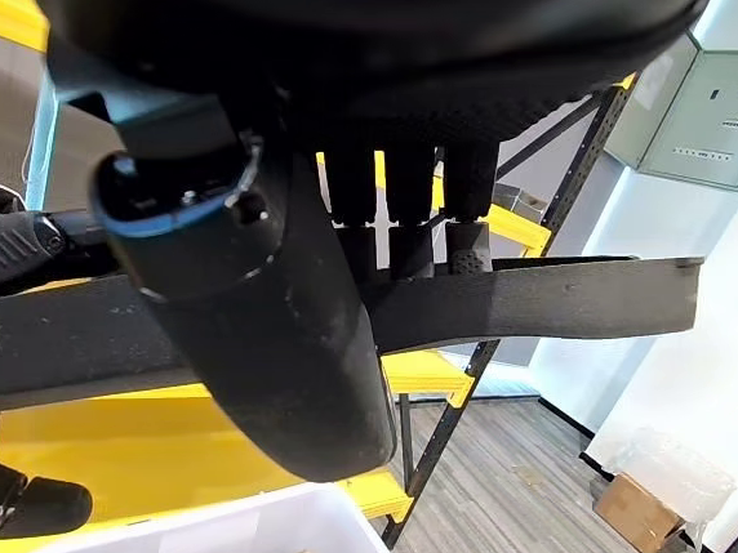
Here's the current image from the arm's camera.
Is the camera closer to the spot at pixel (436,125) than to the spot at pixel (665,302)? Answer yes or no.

yes

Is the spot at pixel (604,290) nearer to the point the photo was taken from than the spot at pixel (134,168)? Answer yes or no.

no

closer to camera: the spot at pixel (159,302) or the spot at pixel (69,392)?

the spot at pixel (159,302)

